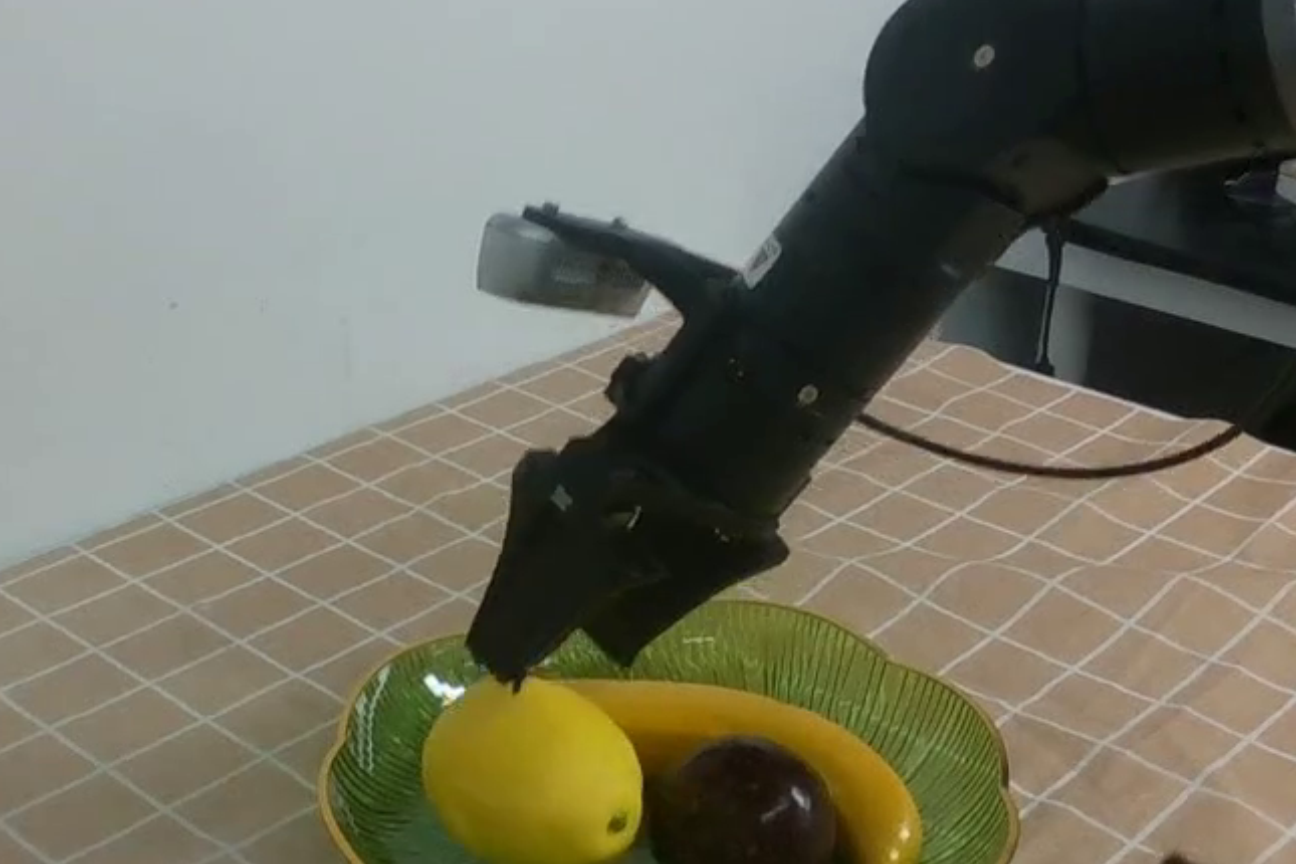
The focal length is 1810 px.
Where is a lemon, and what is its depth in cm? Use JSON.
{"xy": [535, 782], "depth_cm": 60.2}
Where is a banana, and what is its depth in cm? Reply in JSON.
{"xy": [678, 716], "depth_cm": 65.7}
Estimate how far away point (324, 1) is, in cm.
84.3
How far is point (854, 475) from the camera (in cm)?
97.2
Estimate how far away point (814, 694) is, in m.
0.713
